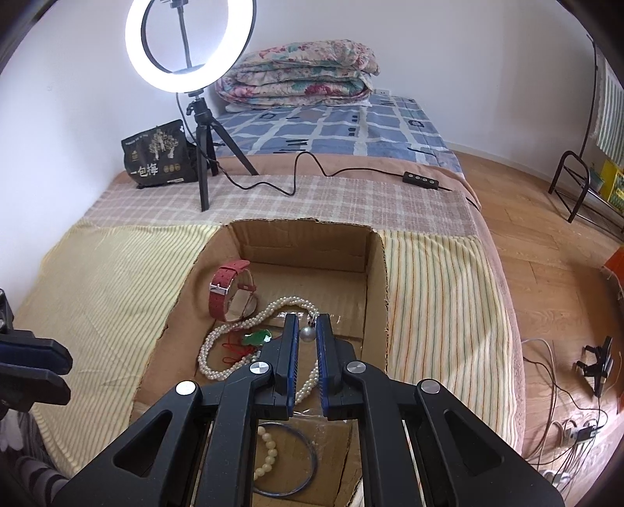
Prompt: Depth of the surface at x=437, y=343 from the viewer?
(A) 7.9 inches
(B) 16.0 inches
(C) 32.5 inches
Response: A

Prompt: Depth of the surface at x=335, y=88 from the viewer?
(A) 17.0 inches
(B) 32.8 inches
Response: B

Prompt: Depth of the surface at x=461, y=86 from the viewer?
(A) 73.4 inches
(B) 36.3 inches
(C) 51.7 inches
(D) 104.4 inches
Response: B

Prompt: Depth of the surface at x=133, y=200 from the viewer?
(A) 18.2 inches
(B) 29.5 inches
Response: A

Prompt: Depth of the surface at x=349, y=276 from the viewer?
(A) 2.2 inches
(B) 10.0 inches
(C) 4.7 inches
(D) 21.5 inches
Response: B

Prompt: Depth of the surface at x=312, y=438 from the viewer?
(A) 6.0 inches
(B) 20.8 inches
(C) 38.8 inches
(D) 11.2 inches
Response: A

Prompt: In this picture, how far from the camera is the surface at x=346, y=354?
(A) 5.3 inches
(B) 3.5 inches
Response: B

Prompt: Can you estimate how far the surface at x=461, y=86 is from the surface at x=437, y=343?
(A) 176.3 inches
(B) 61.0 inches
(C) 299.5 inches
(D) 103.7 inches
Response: B

